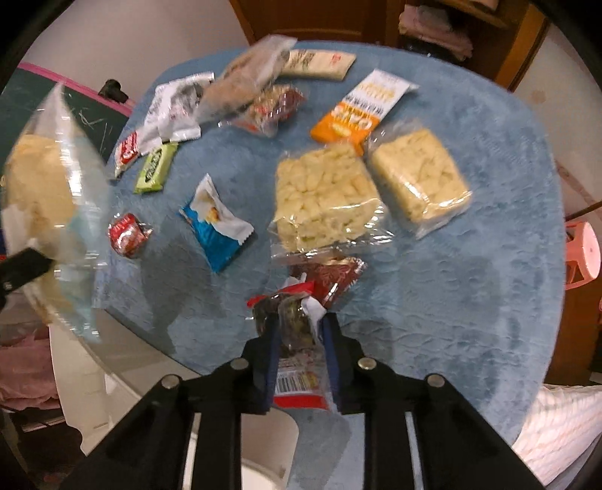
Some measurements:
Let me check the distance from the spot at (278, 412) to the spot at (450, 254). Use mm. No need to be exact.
Somewhere around 194 mm.
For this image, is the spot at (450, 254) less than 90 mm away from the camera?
No
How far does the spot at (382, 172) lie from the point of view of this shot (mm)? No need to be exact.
The spot at (382, 172) sits about 159 mm away.
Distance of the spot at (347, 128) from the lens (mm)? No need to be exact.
169 mm from the camera.
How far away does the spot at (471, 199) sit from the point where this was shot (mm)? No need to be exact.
About 140 mm from the camera.
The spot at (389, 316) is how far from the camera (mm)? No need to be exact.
Approximately 163 mm.
